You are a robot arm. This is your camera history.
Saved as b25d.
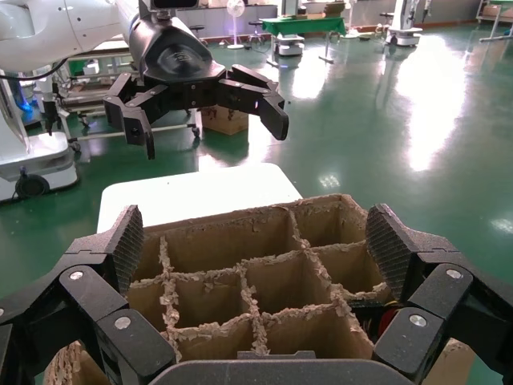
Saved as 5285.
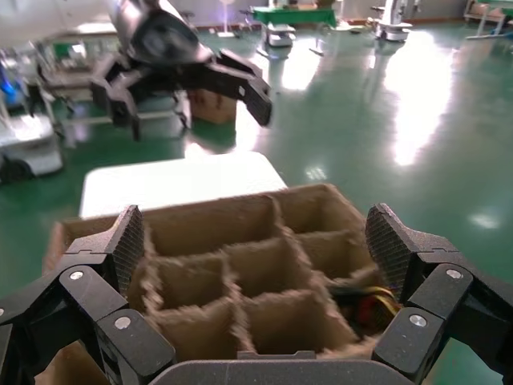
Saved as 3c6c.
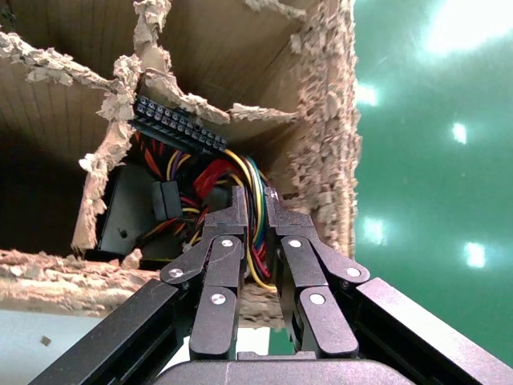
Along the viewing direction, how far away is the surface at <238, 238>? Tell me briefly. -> Approximately 0.118 m.
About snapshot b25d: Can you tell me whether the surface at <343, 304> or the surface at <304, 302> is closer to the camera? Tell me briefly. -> The closer one is the surface at <343, 304>.
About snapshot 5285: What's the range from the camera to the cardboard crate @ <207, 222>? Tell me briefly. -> 0.521 m.
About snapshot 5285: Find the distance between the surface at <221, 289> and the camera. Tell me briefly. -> Roughly 0.462 m from the viewpoint.
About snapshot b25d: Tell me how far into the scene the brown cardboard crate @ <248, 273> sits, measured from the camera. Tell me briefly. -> Close to 0.451 m.
